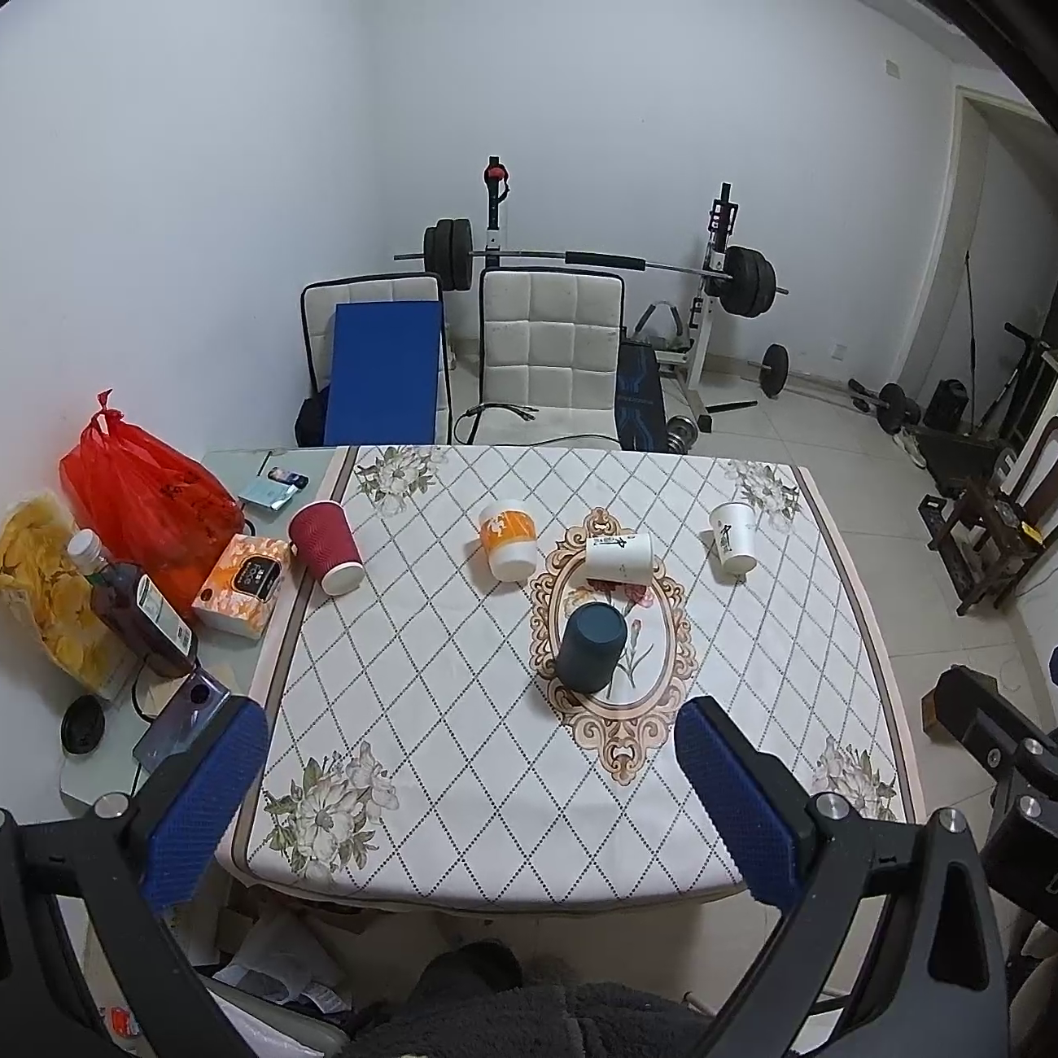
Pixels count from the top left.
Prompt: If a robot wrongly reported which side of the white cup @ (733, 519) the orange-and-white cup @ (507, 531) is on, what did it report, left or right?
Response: Right

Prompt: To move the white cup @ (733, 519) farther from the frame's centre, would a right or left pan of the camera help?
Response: Left

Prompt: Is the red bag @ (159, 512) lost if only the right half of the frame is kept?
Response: Yes

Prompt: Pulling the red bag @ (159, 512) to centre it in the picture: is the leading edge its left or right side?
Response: Right

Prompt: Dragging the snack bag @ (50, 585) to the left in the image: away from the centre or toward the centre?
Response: Away from the centre

